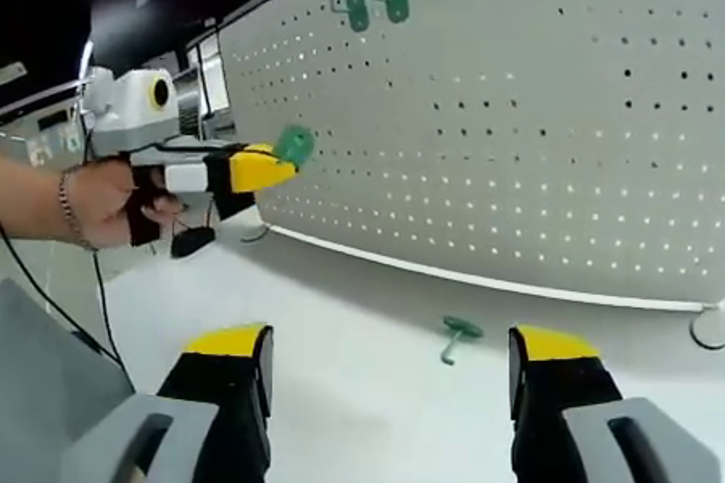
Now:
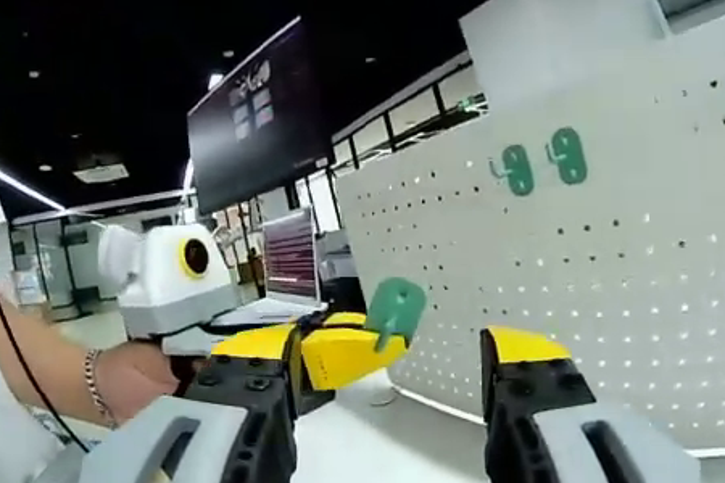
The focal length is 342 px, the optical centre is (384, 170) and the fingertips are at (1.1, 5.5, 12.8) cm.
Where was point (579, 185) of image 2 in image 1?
[403, 23]
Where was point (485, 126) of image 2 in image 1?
out of view
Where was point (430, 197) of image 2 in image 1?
[290, 37]
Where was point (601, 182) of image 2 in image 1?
[426, 25]
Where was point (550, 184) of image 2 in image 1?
[380, 22]
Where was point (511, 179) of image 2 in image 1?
[351, 18]
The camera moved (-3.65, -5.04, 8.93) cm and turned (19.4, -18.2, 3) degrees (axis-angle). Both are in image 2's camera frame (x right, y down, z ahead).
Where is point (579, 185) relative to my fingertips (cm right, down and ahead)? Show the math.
Same point in image 1: (403, 23)
Lens distortion: too large to triangulate
Depth ≈ 23.8 cm
Right of the camera ≈ 15.3 cm
Down from the camera ≈ 1.2 cm
From the fingertips = (right, down, depth) − fingertips = (15.3, 1.2, 23.8) − (1.1, 5.5, 12.8) = (14.2, -4.3, 11.0) cm
Between the fingers? no
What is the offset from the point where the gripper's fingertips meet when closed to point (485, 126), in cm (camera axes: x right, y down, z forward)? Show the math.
Same point in image 1: out of view, so can't triangulate
Depth ≈ 30.2 cm
Right of the camera ≈ 9.2 cm
Down from the camera ≈ -4.1 cm
From the fingertips = (right, down, depth) − fingertips = (9.2, -4.1, 30.2) − (1.1, 5.5, 12.8) = (8.1, -9.6, 17.4) cm
Between the fingers? no
